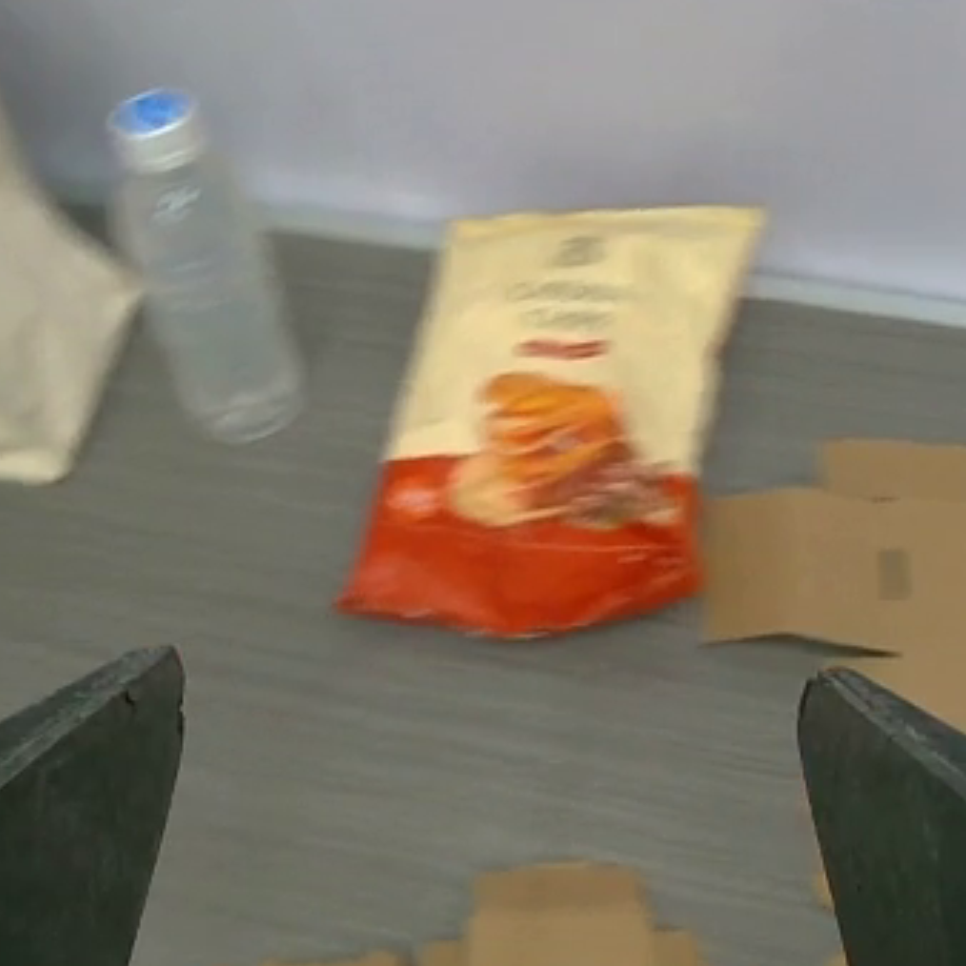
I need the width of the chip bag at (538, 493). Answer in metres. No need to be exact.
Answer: My estimate is 0.17 metres.
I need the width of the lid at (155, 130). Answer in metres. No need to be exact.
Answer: My estimate is 0.04 metres.
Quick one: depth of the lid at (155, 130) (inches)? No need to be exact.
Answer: Estimated at 19 inches.
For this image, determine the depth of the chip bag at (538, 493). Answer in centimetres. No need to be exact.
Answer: I'd say 60 centimetres.
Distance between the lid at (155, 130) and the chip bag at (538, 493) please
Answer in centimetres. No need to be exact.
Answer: The distance is about 25 centimetres.
